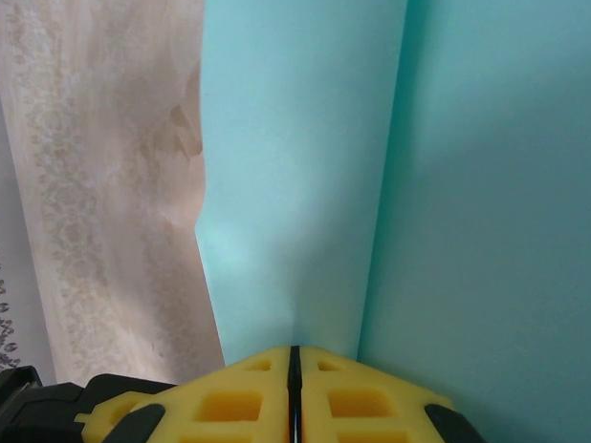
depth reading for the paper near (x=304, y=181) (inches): 3.4
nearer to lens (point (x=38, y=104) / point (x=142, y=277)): point (x=142, y=277)
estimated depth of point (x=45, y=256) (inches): 16.8
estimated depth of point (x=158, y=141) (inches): 6.0
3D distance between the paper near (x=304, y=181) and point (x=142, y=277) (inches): 5.4
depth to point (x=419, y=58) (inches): 2.7
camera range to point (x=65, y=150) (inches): 10.8
